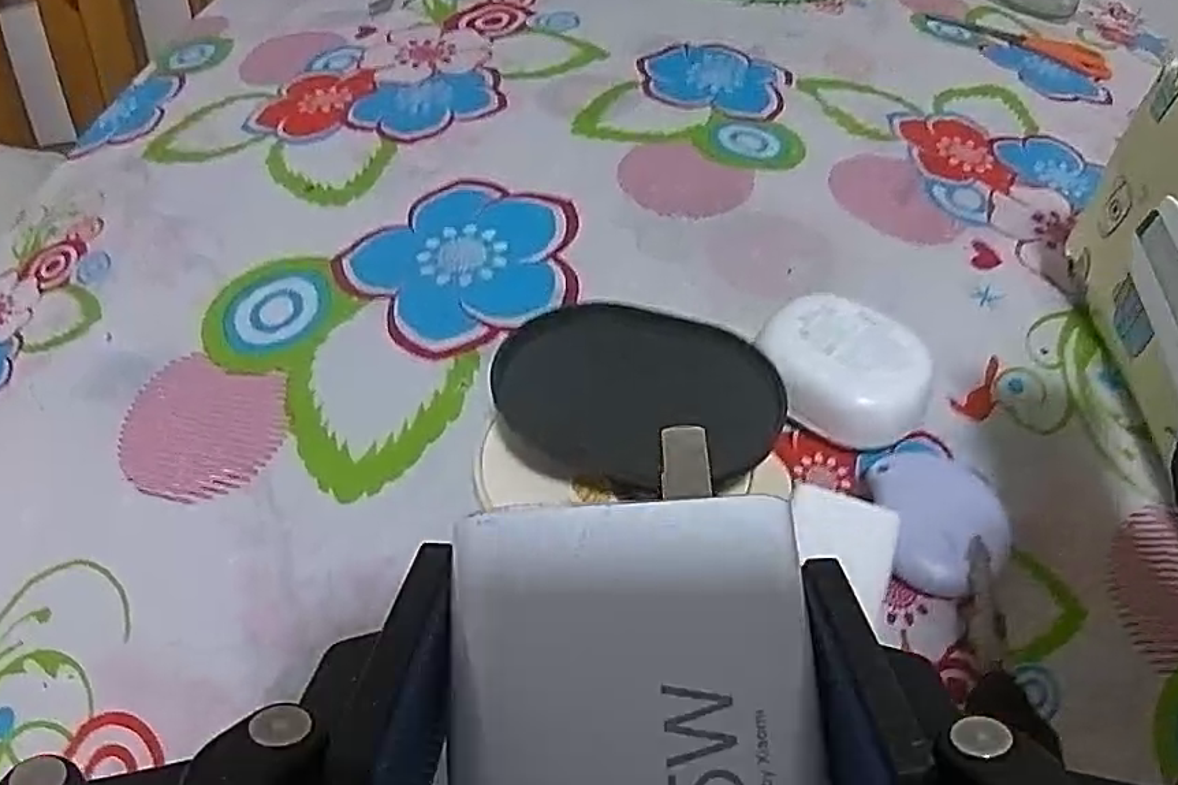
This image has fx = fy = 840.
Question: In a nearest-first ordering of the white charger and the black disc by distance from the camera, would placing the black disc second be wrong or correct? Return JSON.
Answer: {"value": "correct"}

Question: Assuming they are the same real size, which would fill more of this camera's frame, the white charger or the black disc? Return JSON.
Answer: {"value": "the white charger"}

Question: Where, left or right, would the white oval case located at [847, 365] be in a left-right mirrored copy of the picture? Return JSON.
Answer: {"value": "left"}

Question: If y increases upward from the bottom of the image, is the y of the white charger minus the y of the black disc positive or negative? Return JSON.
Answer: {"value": "negative"}

